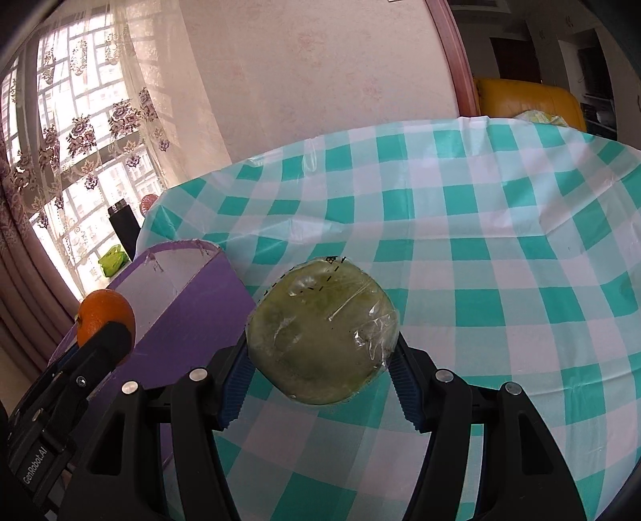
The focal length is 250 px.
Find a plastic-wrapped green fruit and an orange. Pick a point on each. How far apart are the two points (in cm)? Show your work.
Plastic-wrapped green fruit: at (323, 332), depth ≈ 9.0 cm
Orange: at (112, 308), depth ≈ 9.2 cm
Offset across the image ≈ 10.9 cm
Depth offset = 9.2 - 9.0 = 0.2 cm
Distance = sqrt(offset across the image^2 + depth offset^2) = sqrt(10.9^2 + 0.2^2) = 10.9 cm
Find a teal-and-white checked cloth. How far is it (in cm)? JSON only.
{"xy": [497, 232], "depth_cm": 31.1}
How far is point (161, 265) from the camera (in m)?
0.382
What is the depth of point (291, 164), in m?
0.525
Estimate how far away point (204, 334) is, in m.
0.219
